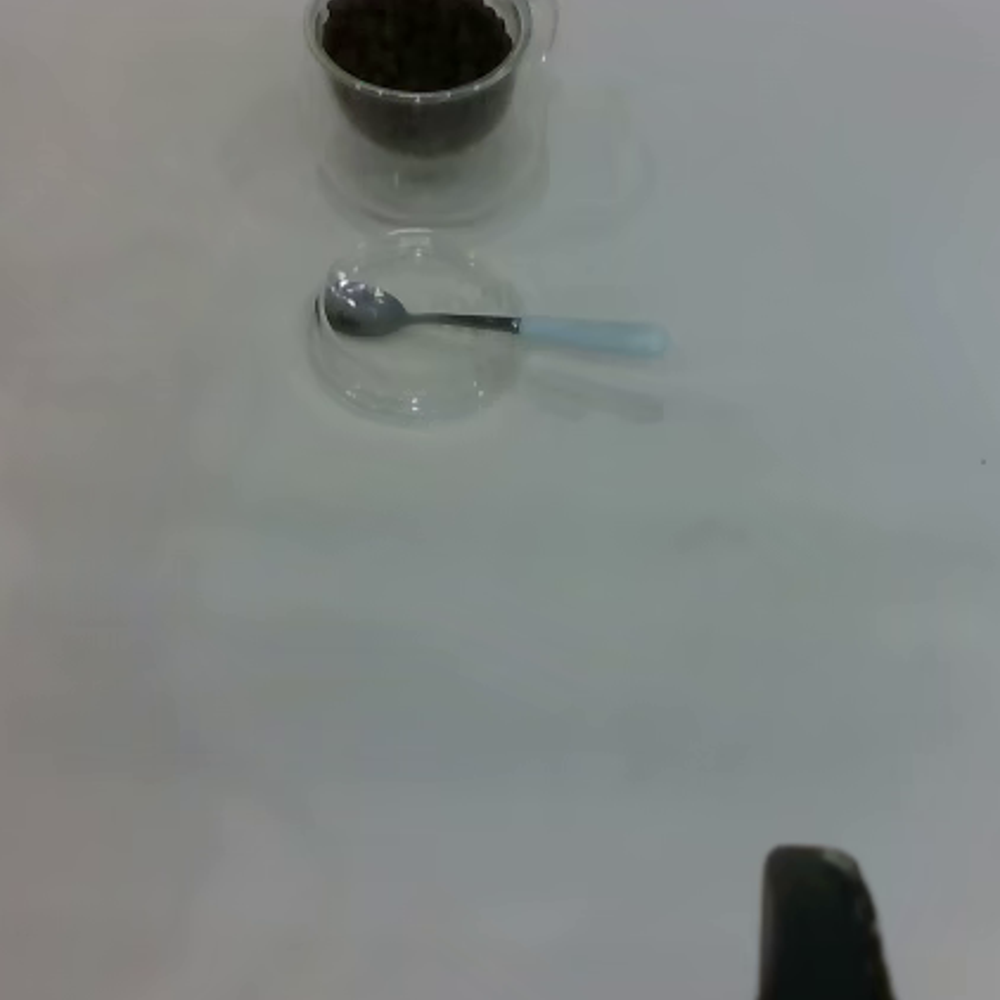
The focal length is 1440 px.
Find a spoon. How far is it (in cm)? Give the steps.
Location: (359, 309)
Endpoints: (320, 301), (657, 355)
Span in the image = √((657 − 320)² + (355 − 301)²) = 341 px
Actual span ≈ 13.7 cm
Distance = focal length × actual span ÷ span in the image = 1440 × 13.7 ÷ 341 = 57.9 cm
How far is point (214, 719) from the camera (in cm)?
49.3
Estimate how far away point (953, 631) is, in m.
0.522
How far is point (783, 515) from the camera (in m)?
0.545
